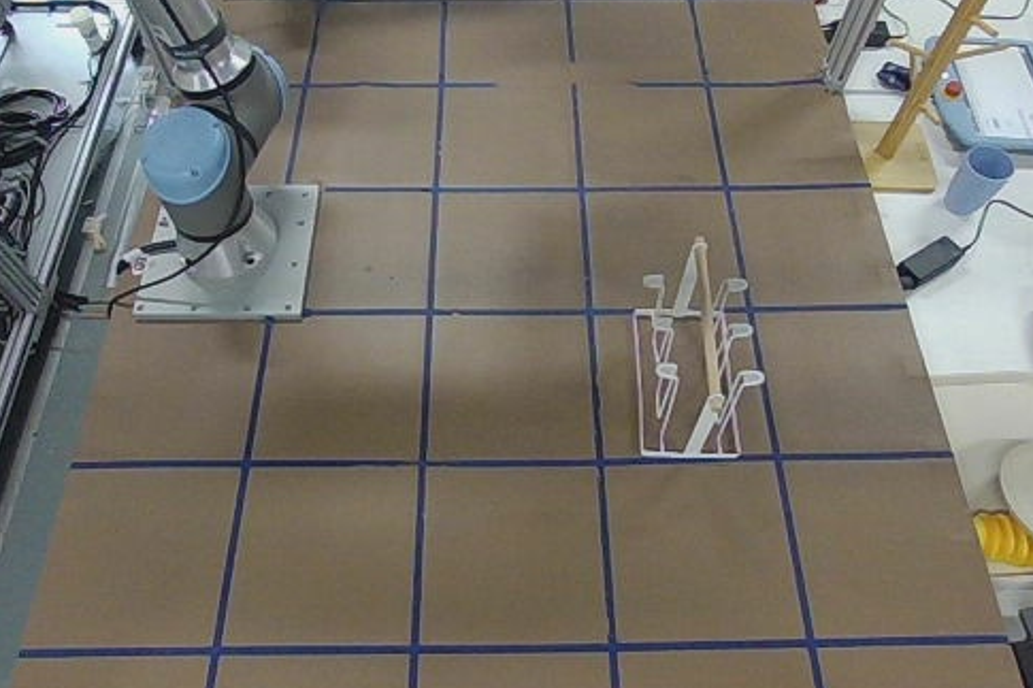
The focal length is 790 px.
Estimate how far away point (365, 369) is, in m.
1.137
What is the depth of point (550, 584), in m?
0.983
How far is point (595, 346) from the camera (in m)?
1.151
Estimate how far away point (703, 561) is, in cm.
99.6
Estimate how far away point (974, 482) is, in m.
1.120
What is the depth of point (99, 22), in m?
2.455
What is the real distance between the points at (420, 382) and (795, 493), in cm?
53.0
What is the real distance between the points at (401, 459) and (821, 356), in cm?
61.9
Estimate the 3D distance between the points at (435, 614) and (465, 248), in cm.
55.7
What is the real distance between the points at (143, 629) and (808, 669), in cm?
80.0
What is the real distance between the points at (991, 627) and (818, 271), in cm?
53.8
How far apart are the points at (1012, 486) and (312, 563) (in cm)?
95.5
